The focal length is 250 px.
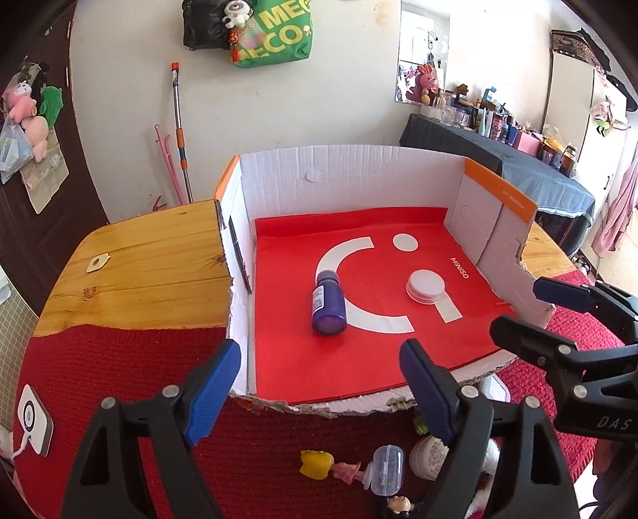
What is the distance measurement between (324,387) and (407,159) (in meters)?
0.25

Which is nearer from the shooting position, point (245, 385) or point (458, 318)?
point (245, 385)

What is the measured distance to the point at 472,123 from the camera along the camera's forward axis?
2.944 ft

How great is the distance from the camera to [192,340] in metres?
0.20

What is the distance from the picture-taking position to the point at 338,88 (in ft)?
2.95

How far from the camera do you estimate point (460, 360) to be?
17.1cm

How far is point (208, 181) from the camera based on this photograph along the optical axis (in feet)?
3.71

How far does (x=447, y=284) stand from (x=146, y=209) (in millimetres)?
1542

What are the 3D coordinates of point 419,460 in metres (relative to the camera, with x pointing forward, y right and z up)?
(0.111, 0.063, -0.115)

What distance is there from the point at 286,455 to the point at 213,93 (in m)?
1.27

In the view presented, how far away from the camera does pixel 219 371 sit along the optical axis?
86 millimetres

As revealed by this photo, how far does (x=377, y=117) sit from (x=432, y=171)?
103.2 centimetres

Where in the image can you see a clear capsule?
(386, 469)

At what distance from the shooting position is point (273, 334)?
0.649 feet

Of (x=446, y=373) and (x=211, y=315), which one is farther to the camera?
(x=211, y=315)

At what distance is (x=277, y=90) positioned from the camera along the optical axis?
0.87 meters

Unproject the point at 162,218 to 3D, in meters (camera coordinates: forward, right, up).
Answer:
(0.353, -0.273, 0.102)

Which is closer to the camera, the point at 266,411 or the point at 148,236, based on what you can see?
the point at 266,411
